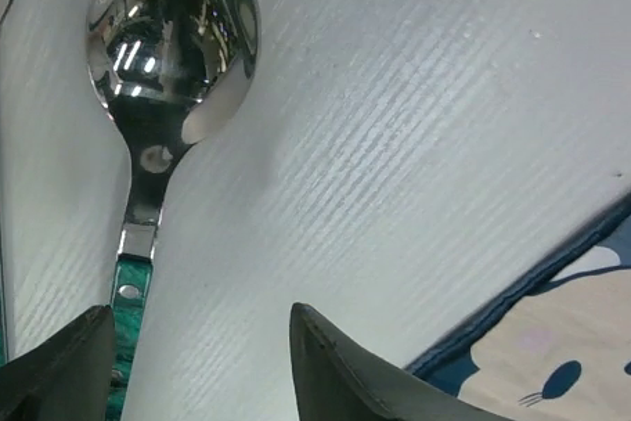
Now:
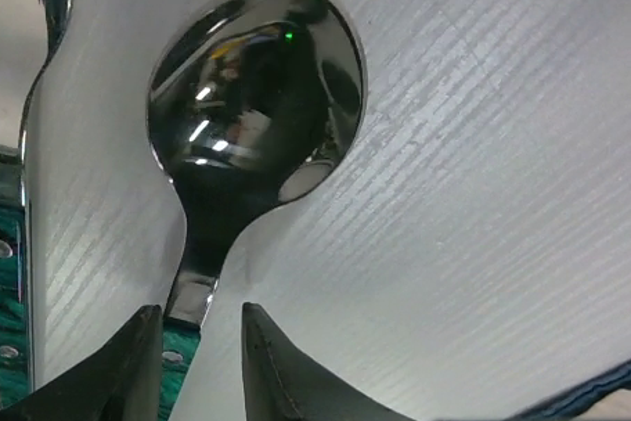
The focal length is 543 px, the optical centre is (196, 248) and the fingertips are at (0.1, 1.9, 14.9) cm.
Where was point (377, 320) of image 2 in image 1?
[306, 249]
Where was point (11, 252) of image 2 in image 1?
out of view
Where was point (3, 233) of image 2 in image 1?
out of view
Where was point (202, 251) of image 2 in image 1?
[146, 182]
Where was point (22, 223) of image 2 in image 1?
out of view
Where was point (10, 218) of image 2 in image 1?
out of view
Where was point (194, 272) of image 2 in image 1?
[141, 203]
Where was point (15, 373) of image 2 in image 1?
out of view
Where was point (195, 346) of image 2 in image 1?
[149, 278]
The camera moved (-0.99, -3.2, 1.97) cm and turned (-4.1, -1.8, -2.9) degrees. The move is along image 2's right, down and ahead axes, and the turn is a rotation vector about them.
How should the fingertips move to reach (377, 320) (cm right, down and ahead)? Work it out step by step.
Same point in image 1: (306, 249)
Lens distortion: small
Corrected for the turn = (306, 249) rotated by (4.1, 1.8, 2.9) degrees = (325, 216)
Shift in y = 216 - 320 = -104 px
Pixels from centre = 216 - 248 = -32 px
Depth = (focal length × move down - pixels from centre × move ahead) / shift = (543 × (-3.2) - (-32) × 1.97) / (-104) = (-1737.6 - (-63.04)) / (-104) = -1674.56 / (-104) = 16.1 cm
Right of the camera = (x - centre x) × depth / focal length = (377 - 196) × 16.1 / 543 = 5.4 cm
Down from the camera = (y - centre y) × depth / focal length = (320 - 248) × 16.1 / 543 = 2.1 cm
Offset = (right, down, depth) - fingertips = (5.4, 2.1, 16.1) - (0.1, 1.9, 14.9) = (5.3, 0.2, 1.2) cm
Between the fingers? no
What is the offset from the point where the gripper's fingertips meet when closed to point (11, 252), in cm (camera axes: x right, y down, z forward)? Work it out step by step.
Same point in image 1: out of view, so can't triangulate
Depth ≈ 14.1 cm
Right of the camera = (x - centre x) × depth / focal length = (11 - 196) × 14.1 / 543 = -4.8 cm
Down from the camera = (y - centre y) × depth / focal length = (252 - 248) × 14.1 / 543 = 0.1 cm
Offset = (right, down, depth) - fingertips = (-4.8, 0.1, 14.1) - (0.1, 1.9, 14.9) = (-4.9, -1.8, -0.8) cm
Between the fingers? no
